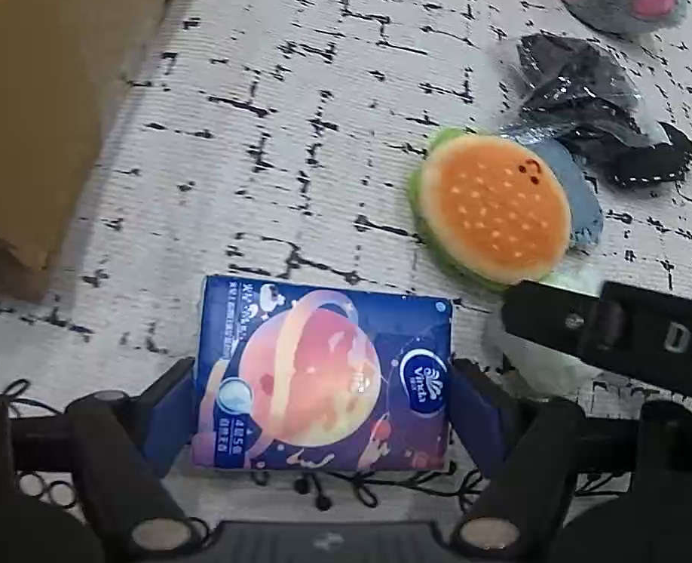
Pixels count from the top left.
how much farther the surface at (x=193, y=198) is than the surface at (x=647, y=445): 0.111 metres.
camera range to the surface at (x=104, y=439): 0.082 metres.
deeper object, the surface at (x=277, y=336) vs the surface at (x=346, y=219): The surface at (x=346, y=219).
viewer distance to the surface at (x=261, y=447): 0.133 metres.
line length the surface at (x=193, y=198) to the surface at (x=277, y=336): 0.076 metres.
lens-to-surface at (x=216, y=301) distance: 0.137 metres.
